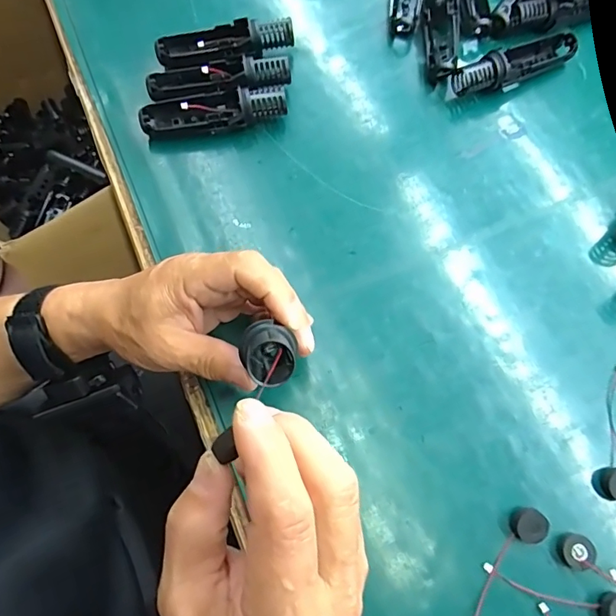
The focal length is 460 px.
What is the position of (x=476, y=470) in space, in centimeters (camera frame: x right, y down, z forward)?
(11.6, 11.2, 31.4)

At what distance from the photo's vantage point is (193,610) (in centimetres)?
17.9

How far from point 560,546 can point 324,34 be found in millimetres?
463

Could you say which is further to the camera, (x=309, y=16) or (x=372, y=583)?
(x=309, y=16)

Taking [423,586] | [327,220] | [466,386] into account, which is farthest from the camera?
[327,220]

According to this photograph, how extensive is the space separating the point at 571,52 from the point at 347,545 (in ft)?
1.507

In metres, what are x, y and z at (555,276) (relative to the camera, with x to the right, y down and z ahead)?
(0.194, -0.025, 0.359)

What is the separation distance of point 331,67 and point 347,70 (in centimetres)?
1.5

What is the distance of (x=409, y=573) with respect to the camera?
0.294m

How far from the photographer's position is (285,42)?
415mm

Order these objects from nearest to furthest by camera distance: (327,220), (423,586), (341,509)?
1. (341,509)
2. (423,586)
3. (327,220)

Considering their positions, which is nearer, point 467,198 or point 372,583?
point 372,583

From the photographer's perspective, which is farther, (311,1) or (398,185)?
(311,1)

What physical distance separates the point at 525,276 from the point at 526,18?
249mm

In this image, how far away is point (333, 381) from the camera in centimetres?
33.5

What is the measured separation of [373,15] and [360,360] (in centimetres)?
34.1

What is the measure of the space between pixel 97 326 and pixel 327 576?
198mm

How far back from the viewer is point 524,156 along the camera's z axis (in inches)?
15.60

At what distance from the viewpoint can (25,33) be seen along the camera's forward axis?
767 millimetres

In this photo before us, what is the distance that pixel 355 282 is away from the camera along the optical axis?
0.359 m

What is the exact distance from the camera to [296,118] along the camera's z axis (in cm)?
40.6

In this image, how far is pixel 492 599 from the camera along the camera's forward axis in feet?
0.948

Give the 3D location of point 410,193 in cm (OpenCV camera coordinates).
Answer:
(8.5, -9.5, 38.1)
